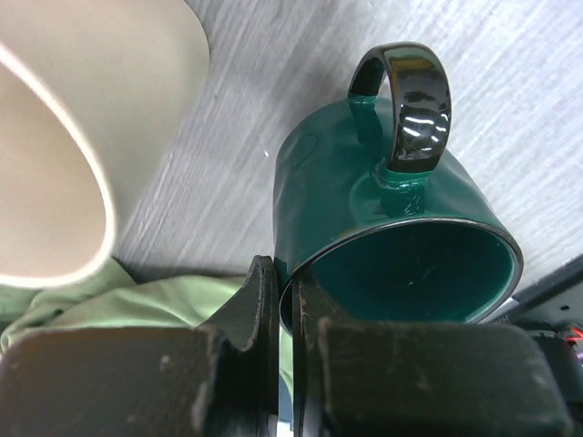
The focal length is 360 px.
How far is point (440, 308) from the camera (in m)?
0.151
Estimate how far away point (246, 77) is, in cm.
19.3
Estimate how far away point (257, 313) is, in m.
0.085
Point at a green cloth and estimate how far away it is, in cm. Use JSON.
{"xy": [107, 300], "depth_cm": 27.6}
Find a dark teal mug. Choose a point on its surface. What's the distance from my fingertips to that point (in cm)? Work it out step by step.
Where the fingertips would meet: at (284, 264), depth ≈ 14.9 cm
Dark teal mug: at (379, 211), depth ≈ 10.2 cm
Ahead = object depth − fingertip depth = 10.2 − 14.9 = -4.7 cm
Right of the fingertips ≈ 2.8 cm
Down from the fingertips ≈ -2.1 cm
Distance = √(ahead² + right² + down²) = √((-4.7)² + 2.8² + (-2.1)²) = 5.9 cm
